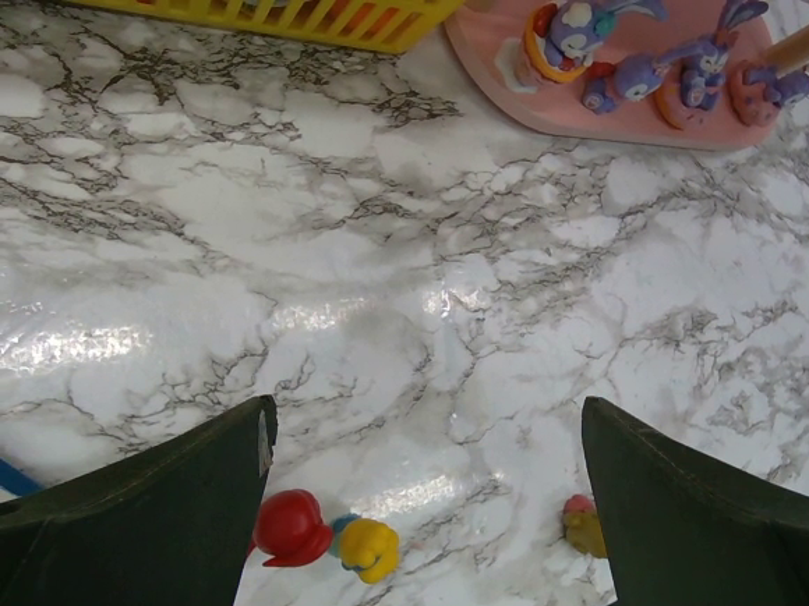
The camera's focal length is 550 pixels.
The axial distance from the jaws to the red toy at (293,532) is 1.5 cm.
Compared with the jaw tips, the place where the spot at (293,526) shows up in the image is lower.
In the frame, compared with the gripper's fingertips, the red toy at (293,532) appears lower.
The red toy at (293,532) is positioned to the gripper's left.
